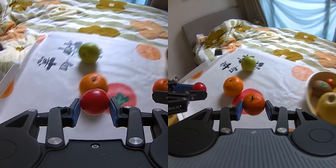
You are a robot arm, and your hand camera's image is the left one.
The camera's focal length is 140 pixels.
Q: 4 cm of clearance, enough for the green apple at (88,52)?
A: no
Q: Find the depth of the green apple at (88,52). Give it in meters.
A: roughly 0.322 m
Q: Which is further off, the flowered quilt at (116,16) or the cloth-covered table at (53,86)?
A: the flowered quilt
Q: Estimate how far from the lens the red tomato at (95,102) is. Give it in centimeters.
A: roughly 13.9 cm
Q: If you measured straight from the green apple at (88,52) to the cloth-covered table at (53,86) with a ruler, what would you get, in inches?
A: roughly 4.4 in
